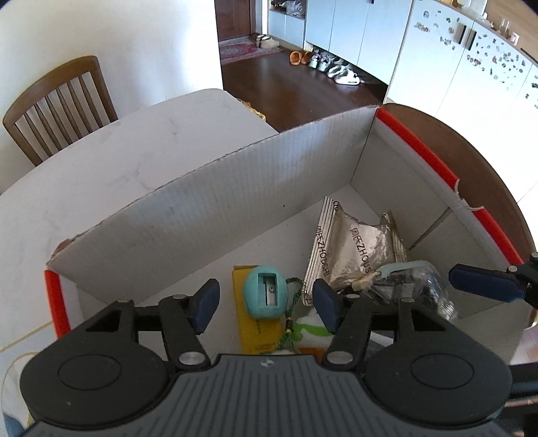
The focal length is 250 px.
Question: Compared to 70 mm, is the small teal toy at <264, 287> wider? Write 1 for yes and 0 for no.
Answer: 0

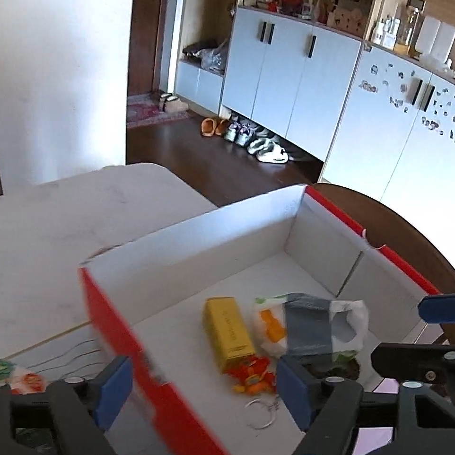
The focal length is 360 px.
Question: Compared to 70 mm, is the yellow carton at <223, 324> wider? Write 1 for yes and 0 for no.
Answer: 0

